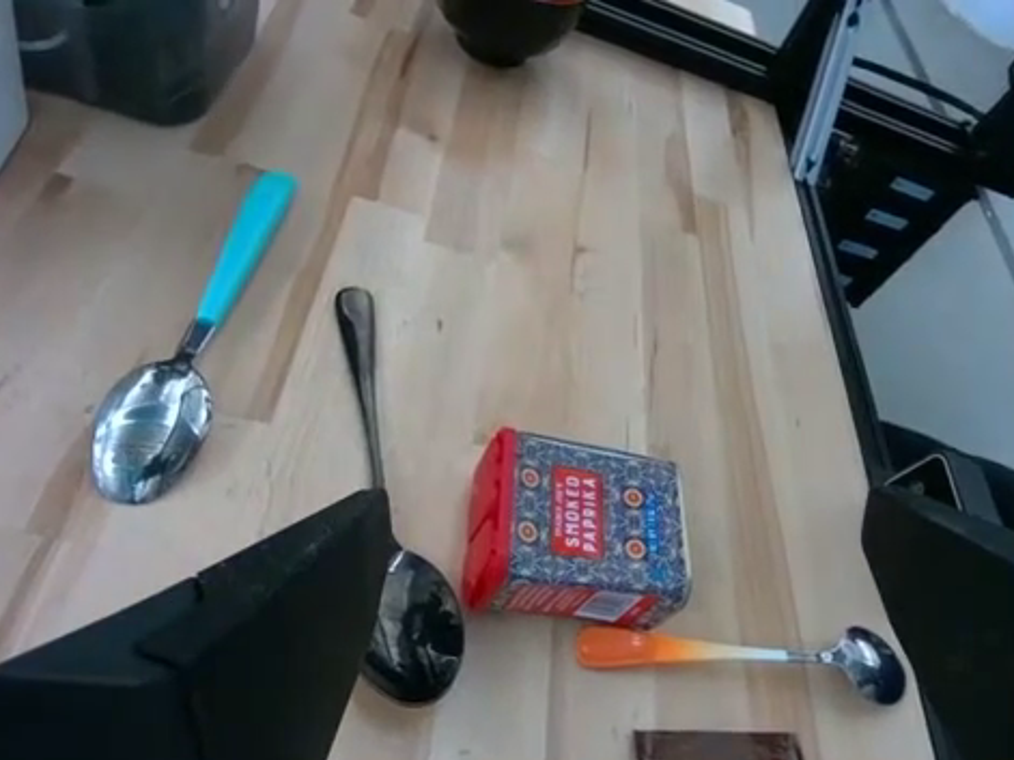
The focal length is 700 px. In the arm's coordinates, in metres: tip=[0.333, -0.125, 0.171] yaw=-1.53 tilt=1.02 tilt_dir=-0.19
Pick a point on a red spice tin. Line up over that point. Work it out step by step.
Red spice tin: at (580, 524)
Where the gripper would land: (416, 733)
Gap right in the image ≈ 0.047 m
Gap up in the image ≈ 0.070 m
Image right, in the arm's axes = (cos(yaw), sin(yaw)) = (cos(-1.53), sin(-1.53)) = (0.041, -0.999)
Image up, in the arm's axes = (-sin(yaw), cos(yaw)) = (0.999, 0.041)
Move = gap right × image right + gap up × image up = 0.047 × (0.041, -0.999) + 0.070 × (0.999, 0.041) = (0.072, -0.044) m
Target = tip + move = (0.333, -0.125) + (0.072, -0.044) = (0.405, -0.169) m
Length of the move = √(0.072² + (-0.044)²) = 0.084 m
Already lined up (within 0.02 m)? 0.084 ≥ 0.02, so no
